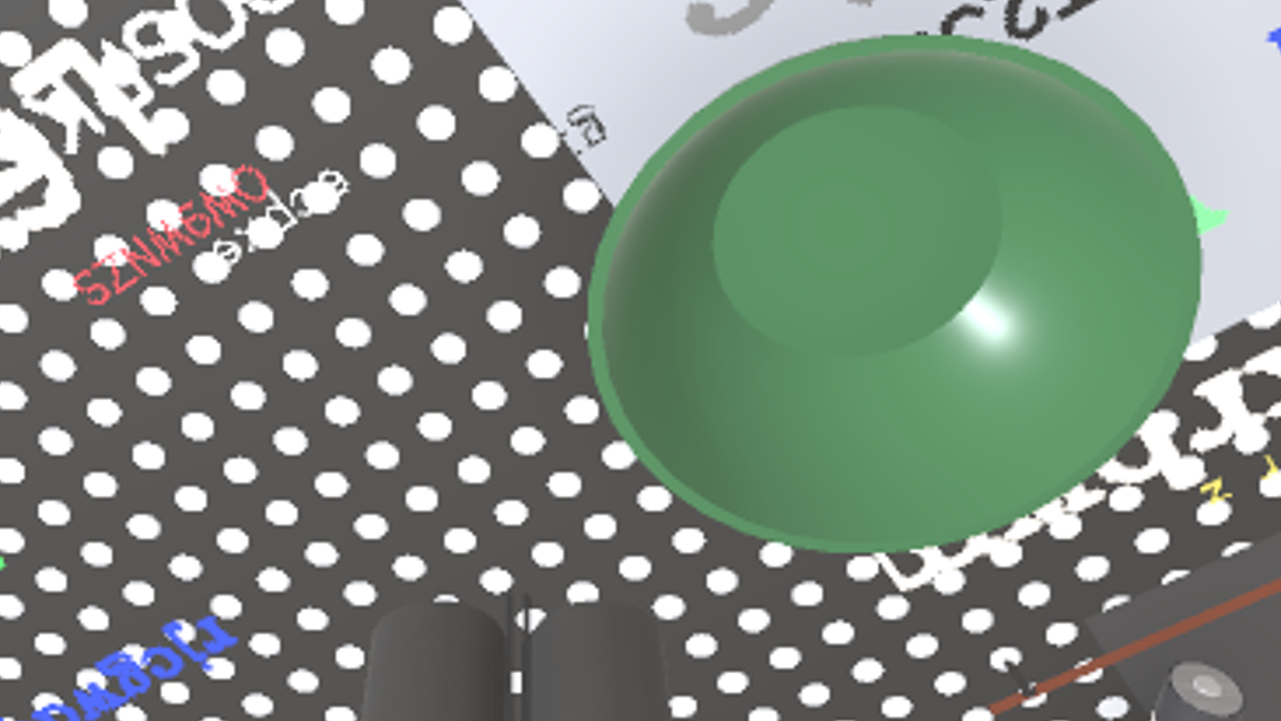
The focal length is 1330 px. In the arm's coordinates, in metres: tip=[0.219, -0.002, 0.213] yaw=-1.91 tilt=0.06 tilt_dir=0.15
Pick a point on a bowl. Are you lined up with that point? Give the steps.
Bowl: at (894, 292)
Going straight down, the gripper lands at: (544, 39)
Offset right in the image: about 0.077 m
Offset up in the image: about -0.056 m
Image right, in the arm's axes = (cos(yaw), sin(yaw)) = (cos(-1.91), sin(-1.91)) = (-0.333, -0.943)
Image up, in the arm's axes = (-sin(yaw), cos(yaw)) = (0.943, -0.333)
Move = offset right * image right + offset up * image up = 0.077 * (-0.333, -0.943) + (-0.056) * (0.943, -0.333) = (-0.078, -0.054) m
New position = tip + move = (0.219, -0.002) + (-0.078, -0.054) = (0.141, -0.056) m
Length of the move = sqrt((-0.078)^2 + (-0.054)^2) = 0.095 m
Lined up (within 0.02 m)? 0.095 >= 0.02, so no
